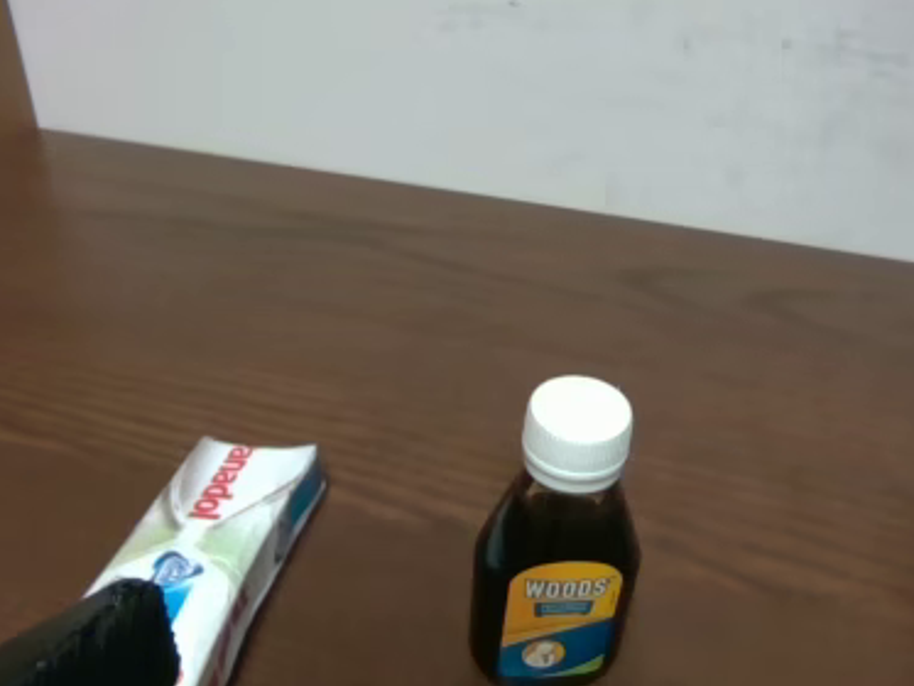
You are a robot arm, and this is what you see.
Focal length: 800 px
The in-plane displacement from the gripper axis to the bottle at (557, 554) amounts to 0.7cm right and 8.7cm down.
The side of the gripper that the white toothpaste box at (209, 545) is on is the left.
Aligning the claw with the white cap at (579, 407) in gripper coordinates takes 1.3cm right and 4.3cm down.
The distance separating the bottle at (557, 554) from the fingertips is 14.0cm.
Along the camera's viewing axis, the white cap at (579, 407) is 22.1cm out.
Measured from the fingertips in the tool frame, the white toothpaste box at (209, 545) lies 11.0cm left, 11.0cm down and 13.9cm forward.
